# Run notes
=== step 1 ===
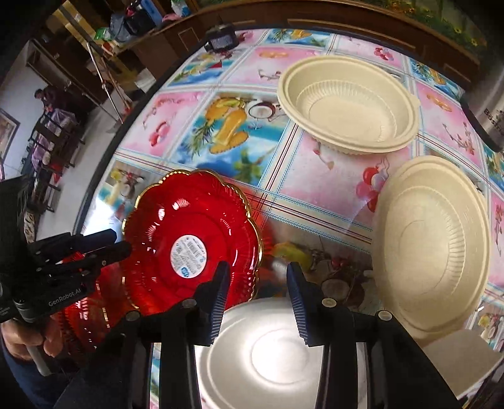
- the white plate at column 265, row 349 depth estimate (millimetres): 136
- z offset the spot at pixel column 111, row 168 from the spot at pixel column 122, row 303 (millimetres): 73
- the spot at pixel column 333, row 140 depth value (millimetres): 136
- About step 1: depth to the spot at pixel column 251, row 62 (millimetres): 251
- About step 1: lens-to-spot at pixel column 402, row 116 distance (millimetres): 134
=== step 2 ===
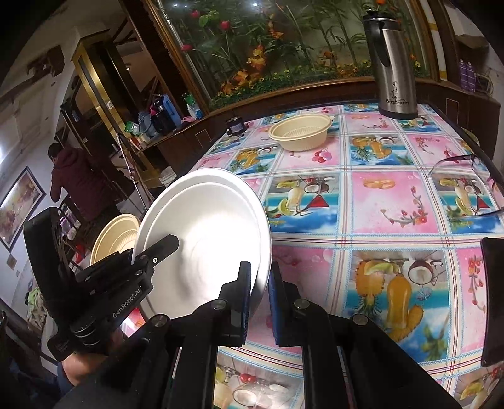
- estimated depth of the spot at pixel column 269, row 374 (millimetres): 140
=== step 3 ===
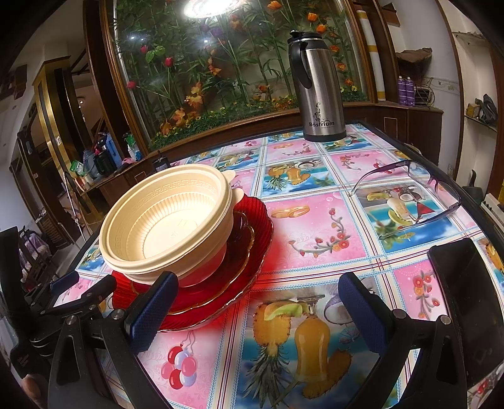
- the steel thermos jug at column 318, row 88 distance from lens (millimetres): 384
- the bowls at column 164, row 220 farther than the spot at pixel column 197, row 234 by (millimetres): 84
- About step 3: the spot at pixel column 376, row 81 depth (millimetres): 997
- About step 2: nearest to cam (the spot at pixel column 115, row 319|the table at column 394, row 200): spot at pixel column 115, row 319
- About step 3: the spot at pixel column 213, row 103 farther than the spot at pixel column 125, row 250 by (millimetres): 1027
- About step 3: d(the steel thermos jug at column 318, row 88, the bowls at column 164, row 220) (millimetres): 447
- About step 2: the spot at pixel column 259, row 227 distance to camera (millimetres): 121
